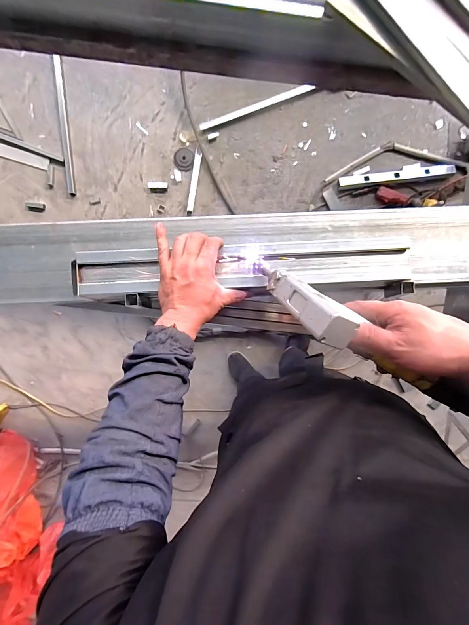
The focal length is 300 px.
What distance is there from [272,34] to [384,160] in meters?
0.949

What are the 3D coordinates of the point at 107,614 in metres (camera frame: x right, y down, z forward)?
(-0.096, 0.230, 0.202)

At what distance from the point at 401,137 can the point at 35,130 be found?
158.5 cm

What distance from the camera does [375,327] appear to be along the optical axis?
0.321 m

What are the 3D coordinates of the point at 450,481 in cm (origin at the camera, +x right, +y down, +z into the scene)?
(17.9, 14.0, 22.7)

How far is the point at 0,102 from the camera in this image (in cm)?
136.7

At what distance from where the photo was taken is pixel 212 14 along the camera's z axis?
0.646 meters

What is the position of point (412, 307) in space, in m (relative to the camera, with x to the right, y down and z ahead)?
(0.192, -0.003, 0.319)

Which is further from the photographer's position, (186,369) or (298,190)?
(298,190)

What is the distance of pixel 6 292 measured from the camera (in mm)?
571

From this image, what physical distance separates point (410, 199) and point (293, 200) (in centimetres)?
51.3

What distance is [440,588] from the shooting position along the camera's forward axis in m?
0.152

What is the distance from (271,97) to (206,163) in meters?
0.382

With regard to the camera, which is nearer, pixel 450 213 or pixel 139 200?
pixel 450 213

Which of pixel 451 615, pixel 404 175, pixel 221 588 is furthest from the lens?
pixel 404 175

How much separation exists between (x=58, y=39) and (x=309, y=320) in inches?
34.10

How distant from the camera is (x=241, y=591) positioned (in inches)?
6.81

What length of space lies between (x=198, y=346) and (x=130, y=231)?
2.890ft

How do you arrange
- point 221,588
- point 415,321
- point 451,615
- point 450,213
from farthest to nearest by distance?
point 450,213, point 415,321, point 221,588, point 451,615

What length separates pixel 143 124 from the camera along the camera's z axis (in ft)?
4.552

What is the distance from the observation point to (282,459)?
0.271m

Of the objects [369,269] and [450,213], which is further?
[450,213]

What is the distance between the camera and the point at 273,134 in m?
1.412
